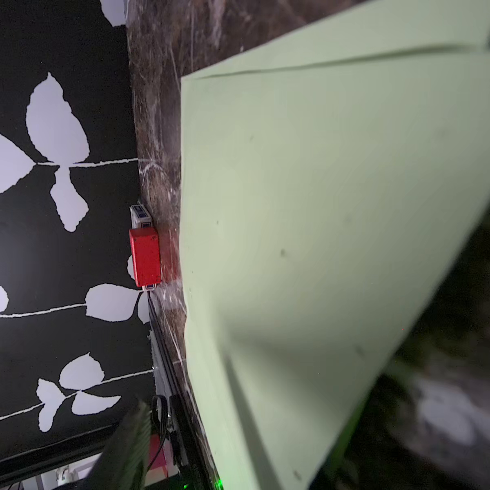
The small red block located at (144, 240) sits 22.4cm from the gripper's fingertips.
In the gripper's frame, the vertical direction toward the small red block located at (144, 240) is down.
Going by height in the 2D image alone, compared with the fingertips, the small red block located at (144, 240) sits higher.
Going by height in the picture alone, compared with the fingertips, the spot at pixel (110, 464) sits lower.
